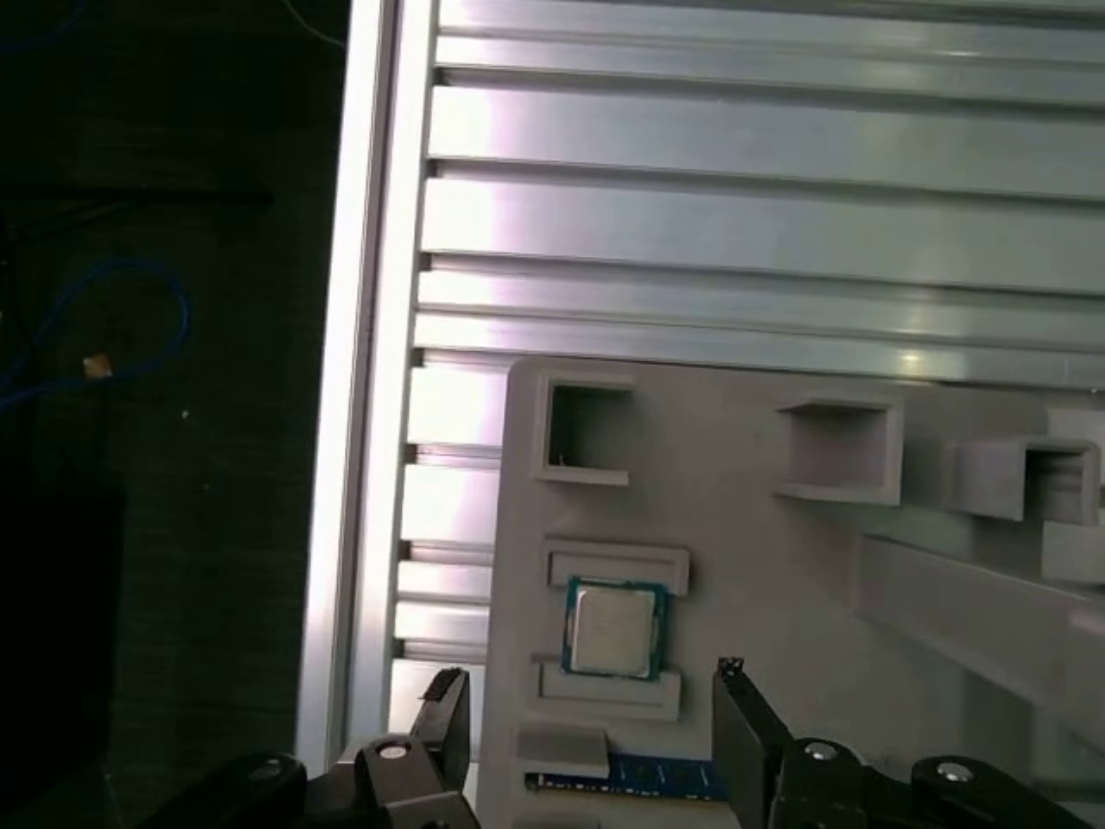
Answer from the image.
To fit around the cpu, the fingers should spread 1.5 inches.
